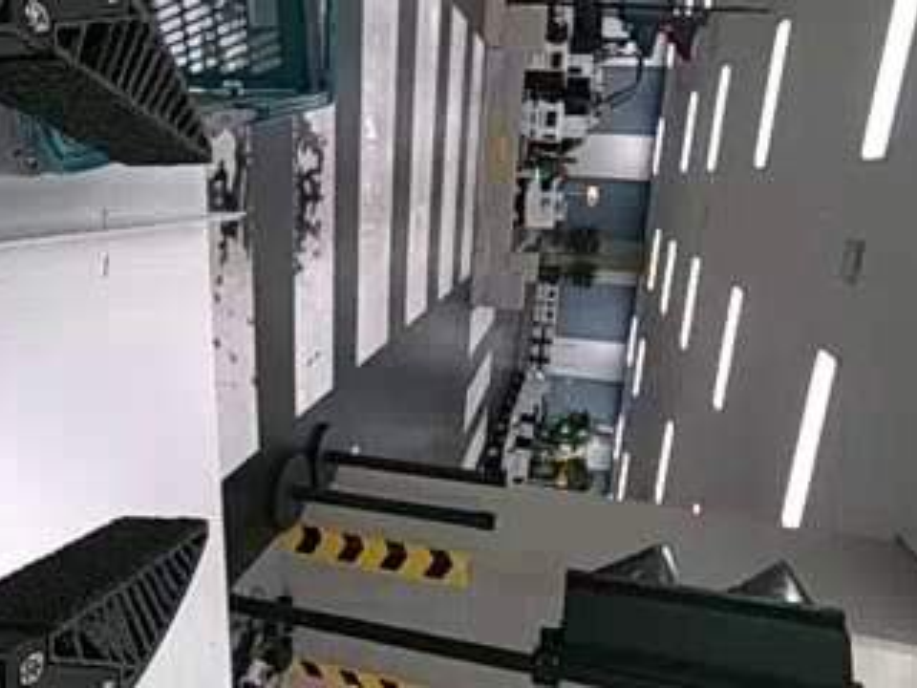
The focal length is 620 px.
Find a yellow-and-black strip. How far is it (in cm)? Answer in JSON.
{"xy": [394, 557], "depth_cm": 254.9}
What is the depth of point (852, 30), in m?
4.04
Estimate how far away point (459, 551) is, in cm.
261.3
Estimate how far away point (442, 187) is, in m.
4.81
